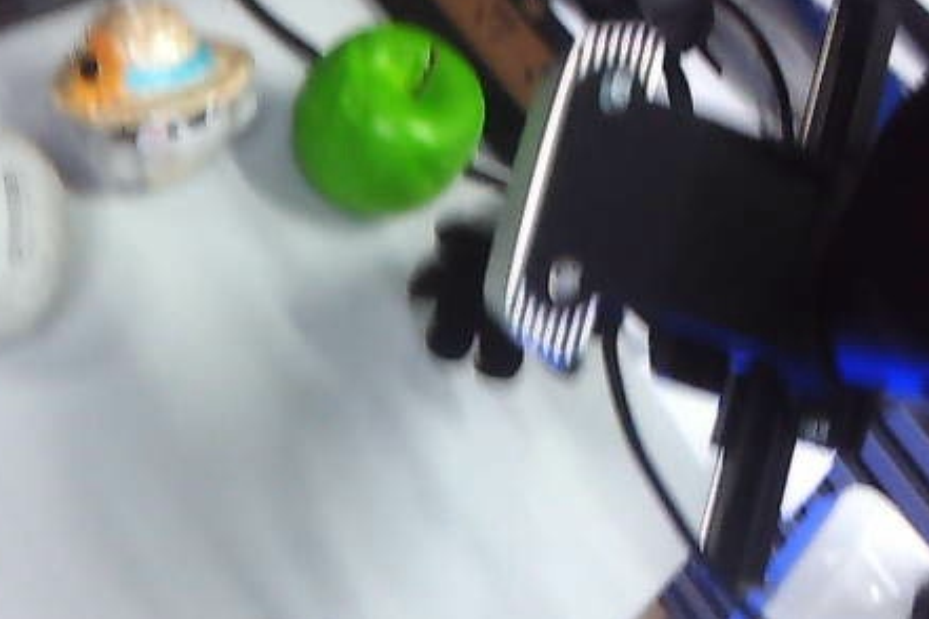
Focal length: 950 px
Q1. Give me the width of the green apple, please. No need to be exact. Spell it out.
A1. eight centimetres

